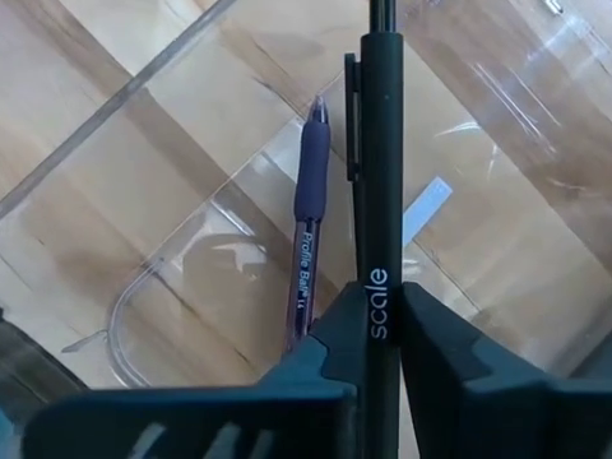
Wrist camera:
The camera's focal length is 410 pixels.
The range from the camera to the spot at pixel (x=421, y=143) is 16.4 centimeters.
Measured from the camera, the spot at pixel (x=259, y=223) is 16.4 centimeters away.
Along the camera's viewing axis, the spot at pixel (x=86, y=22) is 16.1 centimeters out.
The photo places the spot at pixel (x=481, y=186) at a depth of 16.4 centimeters.
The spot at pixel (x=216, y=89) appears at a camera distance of 16.2 centimeters.
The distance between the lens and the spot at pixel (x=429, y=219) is 16.4 centimeters.
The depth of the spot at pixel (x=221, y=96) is 16.3 centimeters.
